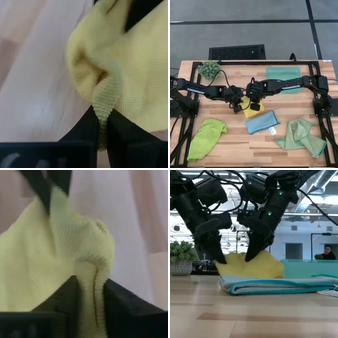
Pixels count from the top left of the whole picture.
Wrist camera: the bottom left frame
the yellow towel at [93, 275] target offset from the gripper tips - Right 0 centimeters, up 1 centimeter, back 1 centimeter
